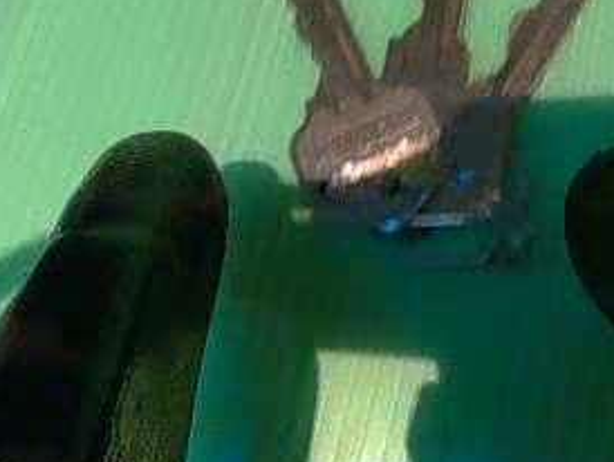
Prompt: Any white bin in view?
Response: Nope.

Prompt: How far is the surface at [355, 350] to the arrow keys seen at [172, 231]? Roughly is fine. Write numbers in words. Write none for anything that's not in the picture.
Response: none

Prompt: Where in the image can you see any keys? Write none for anything that's not in the picture.
Response: [420, 102]

